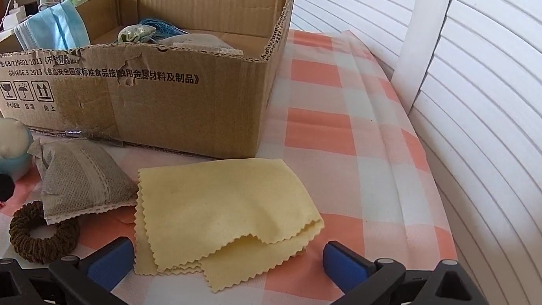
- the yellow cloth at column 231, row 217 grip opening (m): 0.100
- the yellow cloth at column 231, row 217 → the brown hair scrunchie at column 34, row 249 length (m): 0.111
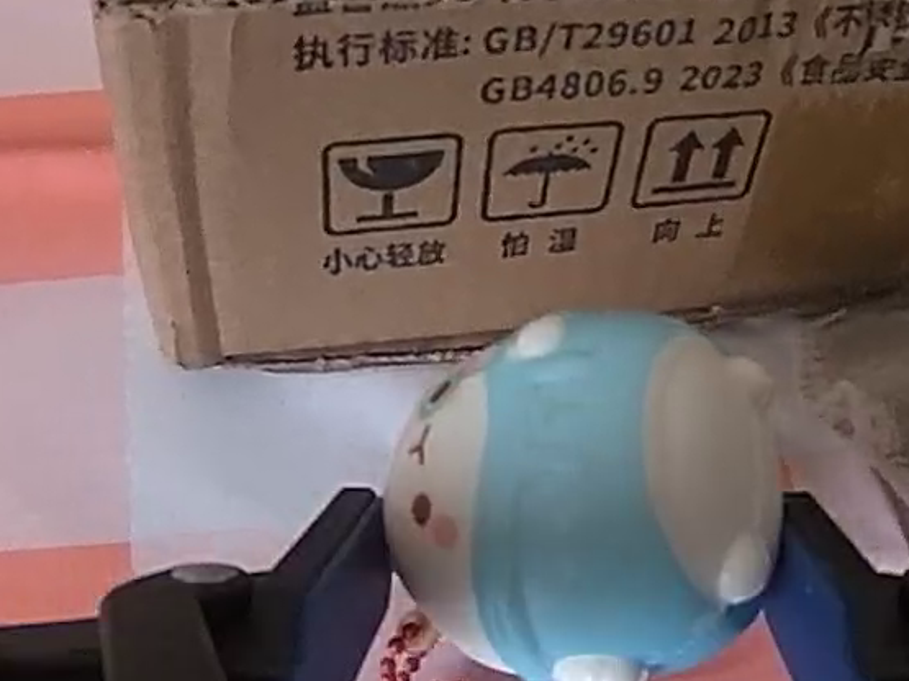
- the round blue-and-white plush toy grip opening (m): 0.043
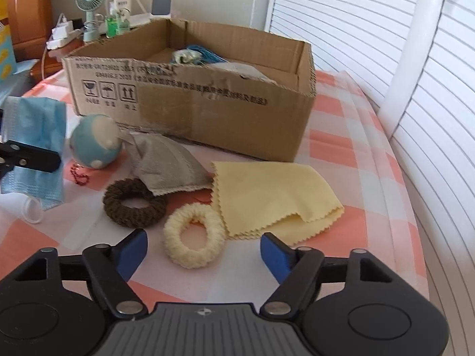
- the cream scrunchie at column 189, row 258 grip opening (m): 0.041
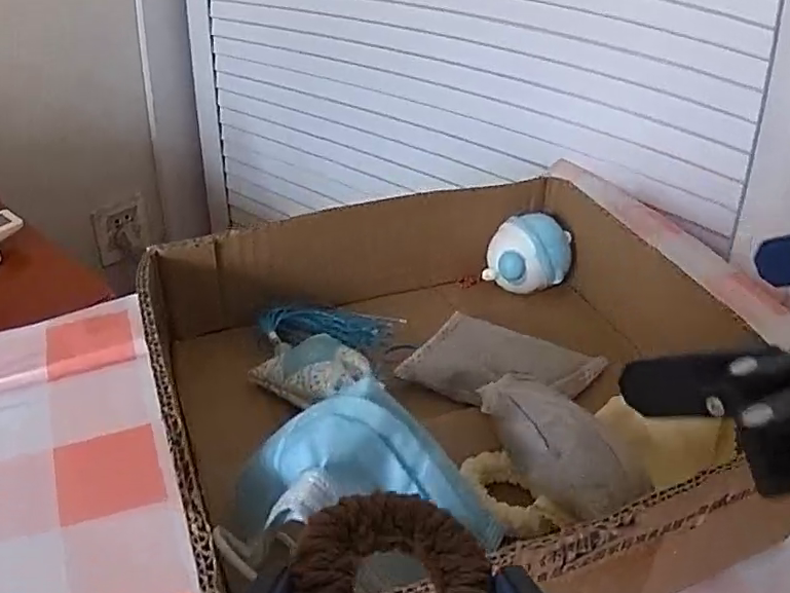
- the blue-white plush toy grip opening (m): 0.049
